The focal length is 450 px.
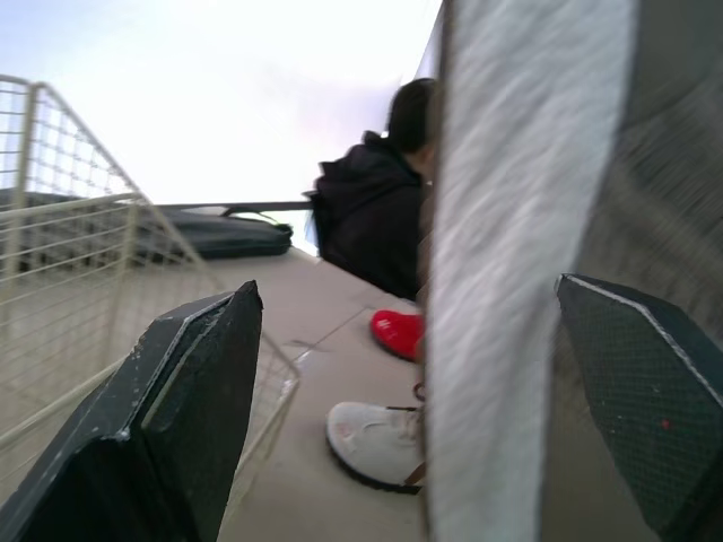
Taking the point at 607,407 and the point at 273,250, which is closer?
the point at 607,407

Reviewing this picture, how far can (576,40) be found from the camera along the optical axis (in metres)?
0.10

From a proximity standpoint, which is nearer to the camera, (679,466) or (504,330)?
(679,466)

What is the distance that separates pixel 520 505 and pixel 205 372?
0.270 ft

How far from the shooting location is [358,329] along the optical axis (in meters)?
0.65

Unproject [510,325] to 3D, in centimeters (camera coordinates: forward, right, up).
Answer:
(10.2, 3.3, -1.3)

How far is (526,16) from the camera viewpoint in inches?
3.89

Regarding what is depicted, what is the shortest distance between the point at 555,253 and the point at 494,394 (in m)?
0.04

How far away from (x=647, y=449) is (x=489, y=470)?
1.53 inches

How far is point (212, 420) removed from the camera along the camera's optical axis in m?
0.07

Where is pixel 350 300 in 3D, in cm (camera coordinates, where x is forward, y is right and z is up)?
(73.6, -2.3, -5.0)

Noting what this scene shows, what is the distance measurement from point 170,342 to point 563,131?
0.09 metres

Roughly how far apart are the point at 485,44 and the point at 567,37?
1.8cm

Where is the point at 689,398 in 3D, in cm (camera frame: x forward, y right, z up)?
(6.2, 4.5, -1.8)

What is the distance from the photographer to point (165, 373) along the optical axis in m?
0.06

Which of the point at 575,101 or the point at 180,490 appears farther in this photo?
the point at 575,101

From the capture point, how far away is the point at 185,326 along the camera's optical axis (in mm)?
74

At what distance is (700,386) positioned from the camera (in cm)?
6.0

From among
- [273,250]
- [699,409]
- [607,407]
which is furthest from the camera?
[273,250]

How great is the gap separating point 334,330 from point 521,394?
0.53 m

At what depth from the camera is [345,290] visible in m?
0.77

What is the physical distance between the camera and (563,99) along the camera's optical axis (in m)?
0.10

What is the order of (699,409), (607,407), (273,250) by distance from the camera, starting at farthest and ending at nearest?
(273,250) > (607,407) > (699,409)
